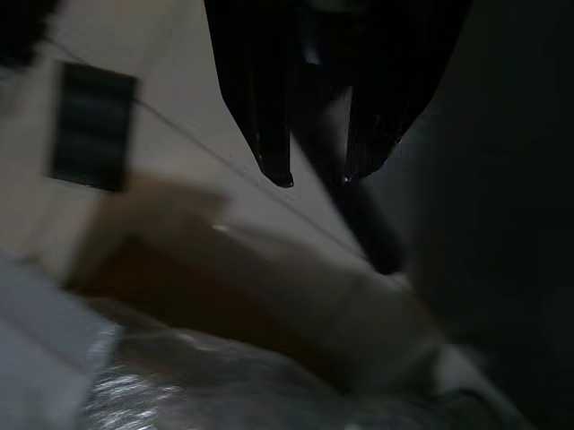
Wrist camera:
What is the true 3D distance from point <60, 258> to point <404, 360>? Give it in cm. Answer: The distance is about 83.0 cm.
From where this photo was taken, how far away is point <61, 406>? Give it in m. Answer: Maybe 0.321 m.
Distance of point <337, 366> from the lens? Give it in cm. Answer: About 82.6 cm.
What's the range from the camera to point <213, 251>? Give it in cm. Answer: I'd estimate 75.5 cm.
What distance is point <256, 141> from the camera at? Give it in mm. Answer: Approximately 83 mm.
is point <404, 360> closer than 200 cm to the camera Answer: Yes
